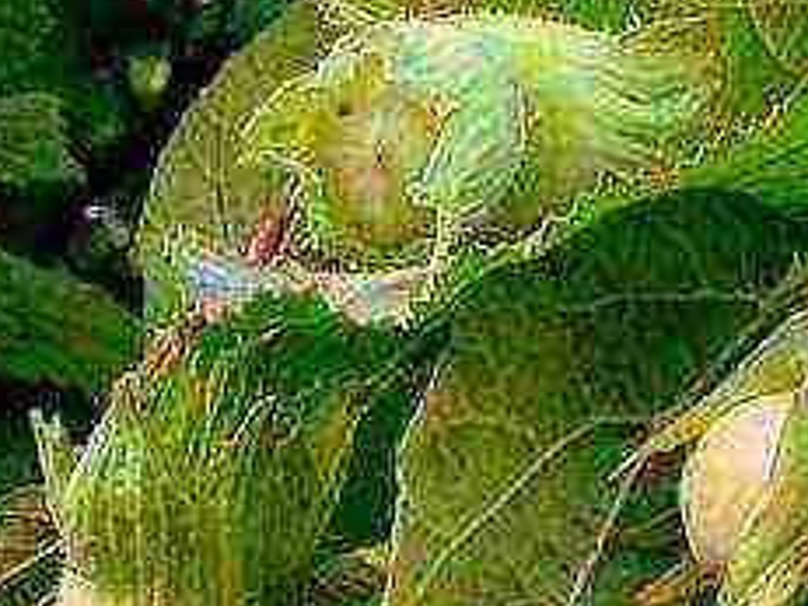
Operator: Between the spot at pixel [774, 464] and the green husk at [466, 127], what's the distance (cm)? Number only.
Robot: 4.0
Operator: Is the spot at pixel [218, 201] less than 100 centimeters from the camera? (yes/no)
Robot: yes
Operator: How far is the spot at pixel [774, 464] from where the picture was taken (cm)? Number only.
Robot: 31.4
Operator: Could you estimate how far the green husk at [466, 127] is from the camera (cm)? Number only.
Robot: 33.1
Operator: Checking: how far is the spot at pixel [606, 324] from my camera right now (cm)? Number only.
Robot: 34.0
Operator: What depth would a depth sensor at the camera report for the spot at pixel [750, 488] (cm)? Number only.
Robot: 31.7
